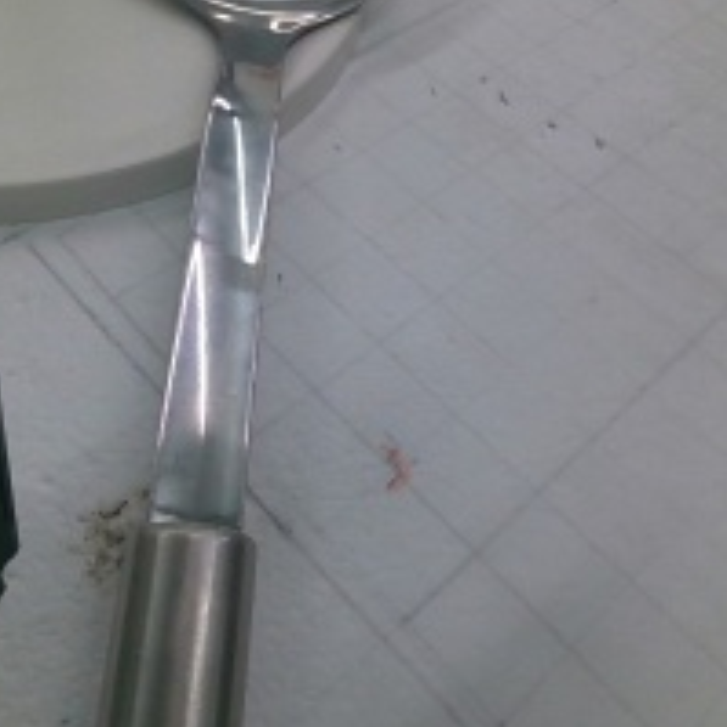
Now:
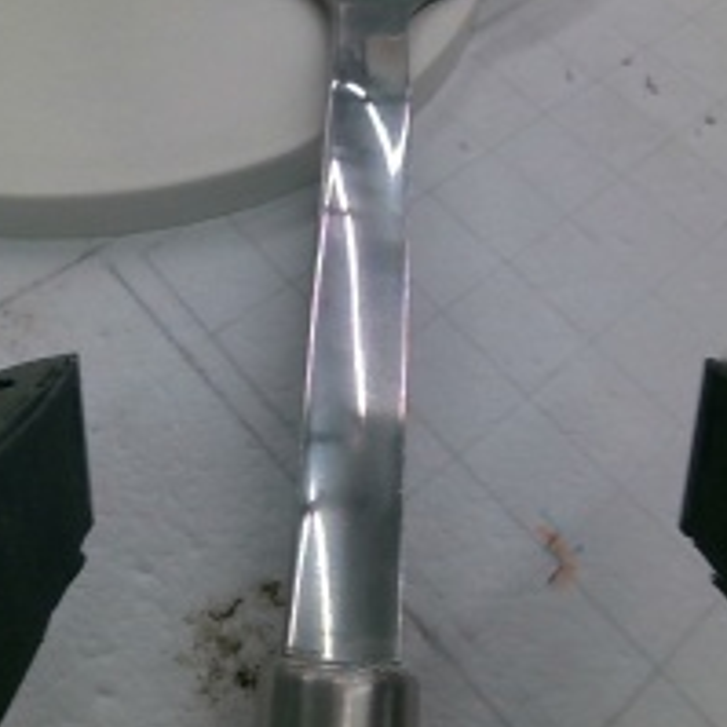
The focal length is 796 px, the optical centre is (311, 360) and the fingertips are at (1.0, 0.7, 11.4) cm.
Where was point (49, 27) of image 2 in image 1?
out of view
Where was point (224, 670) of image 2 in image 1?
[109, 557]
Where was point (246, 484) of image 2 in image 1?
[136, 414]
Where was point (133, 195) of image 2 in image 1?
[48, 185]
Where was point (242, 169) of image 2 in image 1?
[145, 163]
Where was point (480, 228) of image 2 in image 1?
[347, 212]
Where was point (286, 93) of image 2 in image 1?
[181, 104]
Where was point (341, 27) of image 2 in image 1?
[224, 52]
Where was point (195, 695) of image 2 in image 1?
[84, 576]
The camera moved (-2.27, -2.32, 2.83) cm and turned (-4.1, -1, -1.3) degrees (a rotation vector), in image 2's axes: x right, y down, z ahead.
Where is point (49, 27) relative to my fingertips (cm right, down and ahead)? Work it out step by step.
In image 1: out of view, so can't triangulate
Estimated depth ≈ 17.5 cm
Right of the camera = (x − centre x) × depth ÷ focal length = (49 − 311) × 17.5 ÷ 796 = -5.8 cm
Down from the camera = (y − centre y) × depth ÷ focal length = (27 − 360) × 17.5 ÷ 796 = -7.3 cm
From the fingertips = (right, down, depth) − fingertips = (-5.8, -7.3, 17.5) − (1.0, 0.7, 11.4) = (-6.8, -8.0, 6.1) cm
Is that point where the fingertips would close? no
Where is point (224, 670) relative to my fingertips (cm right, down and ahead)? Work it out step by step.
In image 1: (109, 557)
Lens distortion: small
Without the rotation = (109, 557) rotated by (4.1, 1, 1.3) degrees = (123, 492)
Disparity in y = 492 − 670 = -178 px
Pixels from centre = 492 − 360 = 132 px
Depth = (focal length × move down − pixels from centre × move ahead) ÷ disparity = (796 × (-2.32) − 132 × 2.83) ÷ (-178) = (-1846.72 − 373.56) ÷ (-178) = -2220.28 ÷ (-178) = 12.5 cm
Right of the camera = (x − centre x) × depth ÷ focal length = (224 − 311) × 12.5 ÷ 796 = -1.4 cm
Down from the camera = (y − centre y) × depth ÷ focal length = (670 − 360) × 12.5 ÷ 796 = 4.9 cm
From the fingertips = (right, down, depth) − fingertips = (-1.4, 4.9, 12.5) − (1.0, 0.7, 11.4) = (-2.4, 4.2, 1.1) cm
Is that point where the fingertips would close? no
